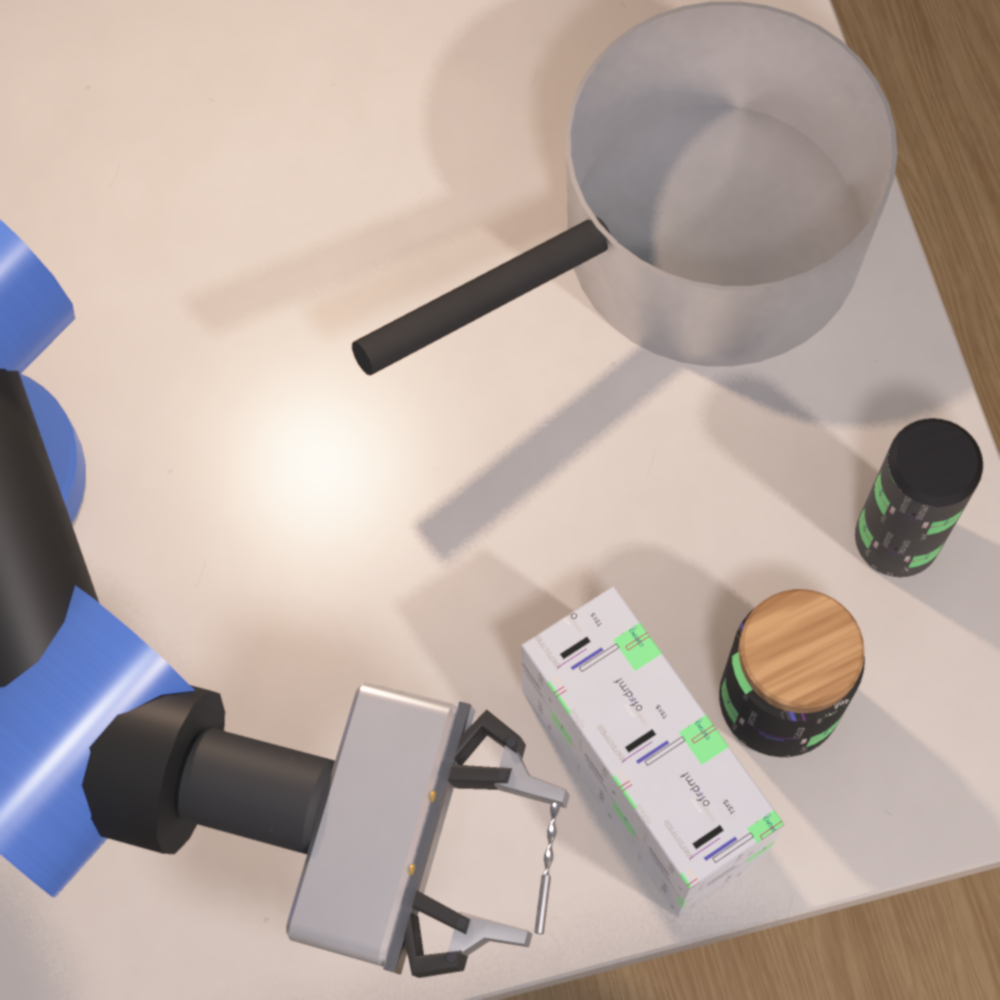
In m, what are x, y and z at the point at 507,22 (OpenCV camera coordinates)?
(0.005, -0.328, 1.383)

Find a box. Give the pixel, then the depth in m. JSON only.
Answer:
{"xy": [647, 751], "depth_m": 1.104}

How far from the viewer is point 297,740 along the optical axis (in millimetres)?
1209

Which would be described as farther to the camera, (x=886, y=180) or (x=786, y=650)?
(x=886, y=180)

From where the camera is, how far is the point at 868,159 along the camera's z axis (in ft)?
4.186

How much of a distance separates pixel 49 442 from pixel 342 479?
0.182 metres

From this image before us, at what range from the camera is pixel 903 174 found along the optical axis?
2045 mm

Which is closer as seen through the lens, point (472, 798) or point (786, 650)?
point (786, 650)

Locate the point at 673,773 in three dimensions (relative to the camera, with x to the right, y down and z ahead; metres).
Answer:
(0.095, 0.149, 1.099)

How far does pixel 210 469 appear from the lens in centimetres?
127.1

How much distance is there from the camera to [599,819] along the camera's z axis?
1.189m

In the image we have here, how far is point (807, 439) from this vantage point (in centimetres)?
127.2

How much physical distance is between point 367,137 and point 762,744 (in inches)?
19.25

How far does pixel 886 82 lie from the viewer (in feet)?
6.834

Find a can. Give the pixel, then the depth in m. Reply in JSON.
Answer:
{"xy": [918, 496], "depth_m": 1.117}

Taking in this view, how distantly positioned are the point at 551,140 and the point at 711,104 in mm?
110

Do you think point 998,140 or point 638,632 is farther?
point 998,140

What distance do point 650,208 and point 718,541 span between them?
0.767 ft

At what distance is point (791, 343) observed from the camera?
1.282m
